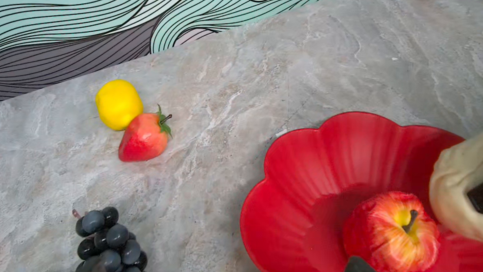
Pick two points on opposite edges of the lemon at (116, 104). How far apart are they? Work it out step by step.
True size ~ 6.3 cm
Opposite edges: (101, 119), (134, 88)
Size in pixels = sqrt((134 - 101)**2 + (119 - 88)**2) = 45 px
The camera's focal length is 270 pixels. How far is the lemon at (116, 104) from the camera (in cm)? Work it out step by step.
Distance from the camera = focal length * true size / size in pixels = 270 * 6.3 / 45 = 37.8 cm
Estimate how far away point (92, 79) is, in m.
0.536
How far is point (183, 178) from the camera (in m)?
0.352
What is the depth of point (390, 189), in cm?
29.9
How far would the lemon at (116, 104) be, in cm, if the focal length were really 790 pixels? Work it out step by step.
Distance from the camera = focal length * true size / size in pixels = 790 * 6.3 / 45 = 110.6 cm
